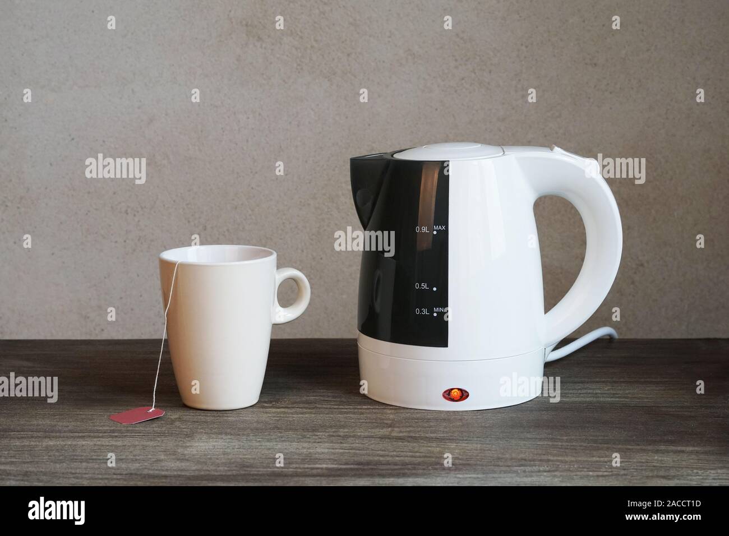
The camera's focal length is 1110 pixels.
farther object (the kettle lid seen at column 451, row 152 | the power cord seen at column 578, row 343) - The power cord
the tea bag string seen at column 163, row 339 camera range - 81.4 cm
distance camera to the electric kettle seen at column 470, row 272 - 74.9 cm
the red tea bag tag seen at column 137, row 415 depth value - 75.4 cm
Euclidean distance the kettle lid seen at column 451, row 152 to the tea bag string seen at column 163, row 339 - 25.0 cm
